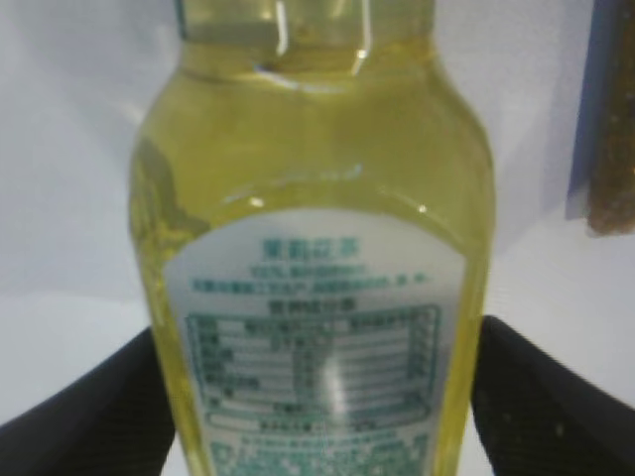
gripper-frame in-plane fingertip move to the bottle at (288, 312):
Left: 0.6 cm, up: 3.6 cm
the bottle at (288, 312) distance from lens:
7.0 cm
